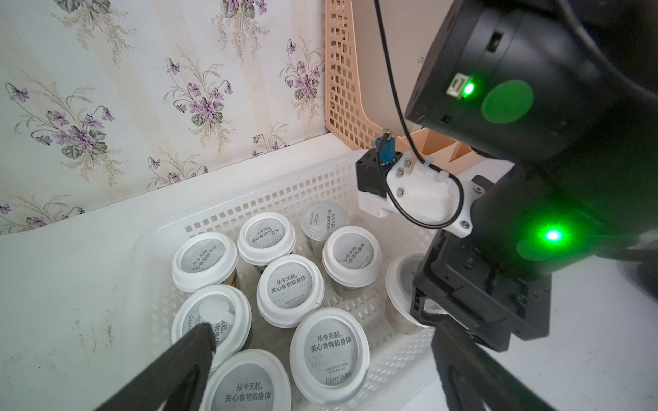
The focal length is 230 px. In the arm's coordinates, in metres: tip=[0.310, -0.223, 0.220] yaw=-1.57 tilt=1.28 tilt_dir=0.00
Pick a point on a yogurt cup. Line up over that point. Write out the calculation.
Yogurt cup: at (330, 351)
Going straight down, the gripper lands at: (325, 392)
Gap right in the picture: about 0.005 m
Gap up in the picture: about 0.028 m
Picture right, in the arm's axes = (cos(yaw), sin(yaw)) = (cos(-1.57), sin(-1.57)) = (0.001, -1.000)
Picture up, in the arm's axes = (-sin(yaw), cos(yaw)) = (1.000, 0.001)
Move = gap right * picture right + gap up * picture up = 0.005 * (0.001, -1.000) + 0.028 * (1.000, 0.001) = (0.028, -0.005) m
Target = tip + move = (0.310, -0.223) + (0.028, -0.005) = (0.338, -0.228) m
Length of the move = sqrt(0.028^2 + (-0.005)^2) = 0.028 m
Lined up to begin with (within 0.02 m)? 0.028 >= 0.02, so no
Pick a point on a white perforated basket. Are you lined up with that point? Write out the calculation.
White perforated basket: at (147, 291)
Going straight down, the gripper lands at: (325, 392)
Gap right in the picture: about -0.172 m
Gap up in the picture: about 0.072 m
Picture right, in the arm's axes = (cos(yaw), sin(yaw)) = (cos(-1.57), sin(-1.57)) = (0.001, -1.000)
Picture up, in the arm's axes = (-sin(yaw), cos(yaw)) = (1.000, 0.001)
Move = gap right * picture right + gap up * picture up = -0.172 * (0.001, -1.000) + 0.072 * (1.000, 0.001) = (0.072, 0.172) m
Target = tip + move = (0.310, -0.223) + (0.072, 0.172) = (0.382, -0.051) m
Length of the move = sqrt(0.072^2 + 0.172^2) = 0.186 m
Lined up (within 0.02 m)? 0.186 >= 0.02, so no
